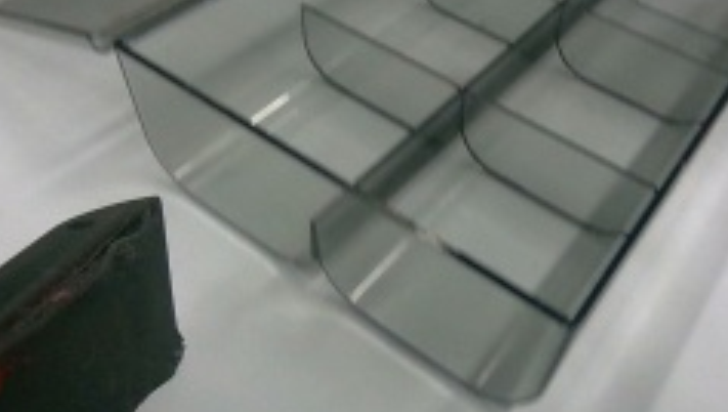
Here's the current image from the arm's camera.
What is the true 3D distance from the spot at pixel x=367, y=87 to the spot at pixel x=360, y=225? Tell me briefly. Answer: It comes to 3.3 in.
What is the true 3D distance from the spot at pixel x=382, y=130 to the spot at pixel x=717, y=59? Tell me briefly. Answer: It comes to 5.1 in.
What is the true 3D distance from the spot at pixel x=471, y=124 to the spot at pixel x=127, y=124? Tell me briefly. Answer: It comes to 4.1 in.
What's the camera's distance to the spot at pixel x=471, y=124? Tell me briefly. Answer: 7.6 in from the camera.
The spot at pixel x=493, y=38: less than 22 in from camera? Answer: Yep
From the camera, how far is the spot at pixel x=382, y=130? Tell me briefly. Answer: Close to 8.1 in.
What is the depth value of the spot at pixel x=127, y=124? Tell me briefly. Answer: About 8.2 in from the camera.
